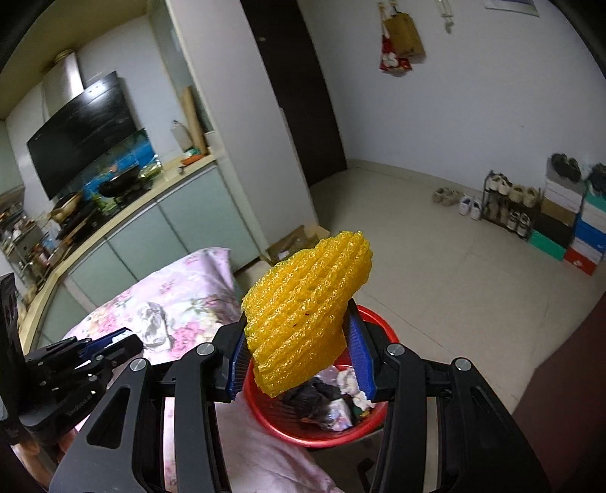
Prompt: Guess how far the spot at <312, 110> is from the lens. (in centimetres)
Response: 194.5 centimetres or so.

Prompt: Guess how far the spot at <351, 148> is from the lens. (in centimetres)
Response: 225.3 centimetres or so.

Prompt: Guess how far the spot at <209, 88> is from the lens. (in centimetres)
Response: 73.4 centimetres or so.

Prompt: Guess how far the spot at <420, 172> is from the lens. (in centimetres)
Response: 174.8 centimetres or so.

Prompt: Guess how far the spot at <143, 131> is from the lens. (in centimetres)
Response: 121.6 centimetres or so.

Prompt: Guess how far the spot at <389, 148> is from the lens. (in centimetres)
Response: 186.0 centimetres or so.

